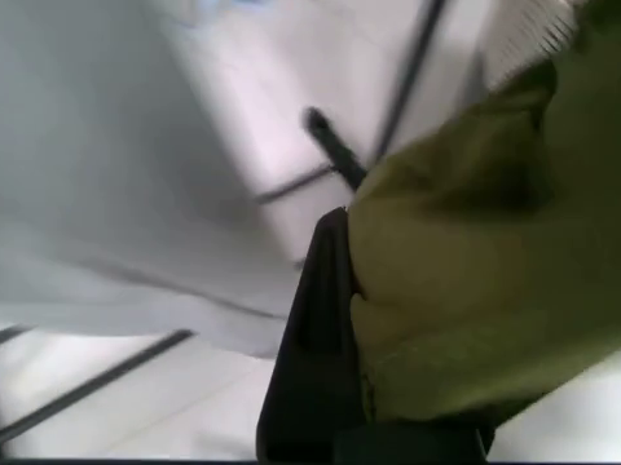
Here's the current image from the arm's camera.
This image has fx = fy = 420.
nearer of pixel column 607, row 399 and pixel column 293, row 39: Pixel column 607, row 399
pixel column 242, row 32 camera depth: 96.1 cm
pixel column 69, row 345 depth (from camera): 67.2 cm
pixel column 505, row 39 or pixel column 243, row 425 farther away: Pixel column 243, row 425
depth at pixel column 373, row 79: 93.8 cm
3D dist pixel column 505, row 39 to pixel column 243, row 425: 63.1 cm
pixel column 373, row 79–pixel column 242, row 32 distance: 31.7 cm
